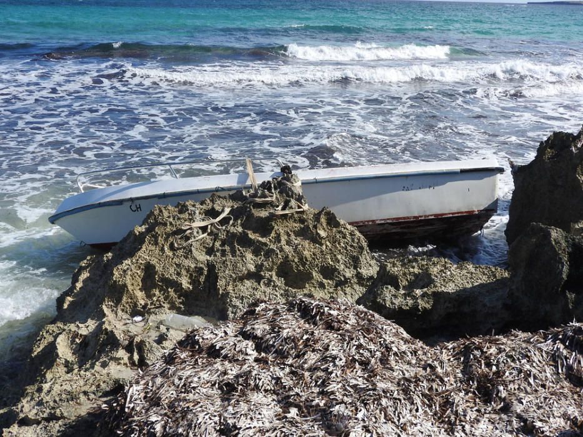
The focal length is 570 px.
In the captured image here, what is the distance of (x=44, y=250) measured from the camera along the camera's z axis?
683cm

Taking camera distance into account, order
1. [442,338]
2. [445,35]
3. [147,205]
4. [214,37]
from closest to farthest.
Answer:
[442,338]
[147,205]
[214,37]
[445,35]

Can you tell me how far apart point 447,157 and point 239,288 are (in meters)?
6.93

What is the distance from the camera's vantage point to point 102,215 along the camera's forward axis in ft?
21.2

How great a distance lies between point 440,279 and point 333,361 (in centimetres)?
168

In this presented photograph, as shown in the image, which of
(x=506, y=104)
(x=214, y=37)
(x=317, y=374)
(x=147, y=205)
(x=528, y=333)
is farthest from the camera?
(x=214, y=37)

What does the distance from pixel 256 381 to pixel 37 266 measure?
15.2ft

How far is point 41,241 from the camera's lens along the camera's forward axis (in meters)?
6.97

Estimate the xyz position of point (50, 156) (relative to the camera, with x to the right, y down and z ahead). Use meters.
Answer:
(-4.12, -1.06, 9.75)

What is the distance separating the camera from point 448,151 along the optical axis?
10.5 metres

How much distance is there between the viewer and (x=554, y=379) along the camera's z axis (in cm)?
282

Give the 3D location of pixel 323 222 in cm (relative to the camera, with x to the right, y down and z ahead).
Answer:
(27, 3, 480)

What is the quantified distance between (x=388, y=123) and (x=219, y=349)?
993 cm

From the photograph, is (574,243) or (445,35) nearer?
(574,243)

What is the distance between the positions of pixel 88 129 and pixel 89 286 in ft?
24.9

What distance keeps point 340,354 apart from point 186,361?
2.50ft

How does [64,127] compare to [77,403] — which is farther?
[64,127]

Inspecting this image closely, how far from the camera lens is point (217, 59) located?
66.4 ft

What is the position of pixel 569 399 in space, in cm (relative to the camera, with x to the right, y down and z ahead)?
(131, 86, 269)

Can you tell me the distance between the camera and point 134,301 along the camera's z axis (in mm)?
4227

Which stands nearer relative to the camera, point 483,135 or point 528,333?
point 528,333

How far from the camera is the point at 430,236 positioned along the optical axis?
7305 mm

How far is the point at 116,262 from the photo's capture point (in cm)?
460
